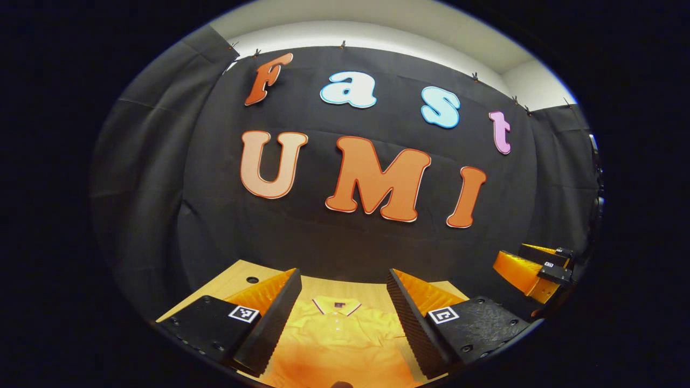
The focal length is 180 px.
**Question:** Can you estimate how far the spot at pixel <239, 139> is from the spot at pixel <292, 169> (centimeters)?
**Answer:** about 32.8 cm

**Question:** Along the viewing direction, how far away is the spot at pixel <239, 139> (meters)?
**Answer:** about 0.648 m

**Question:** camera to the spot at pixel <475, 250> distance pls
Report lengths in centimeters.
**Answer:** about 68.6 cm

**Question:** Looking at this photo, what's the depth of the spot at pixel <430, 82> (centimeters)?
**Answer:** about 57.3 cm

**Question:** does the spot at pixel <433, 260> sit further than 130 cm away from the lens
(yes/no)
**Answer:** no

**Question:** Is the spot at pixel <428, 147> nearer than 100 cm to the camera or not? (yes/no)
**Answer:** yes

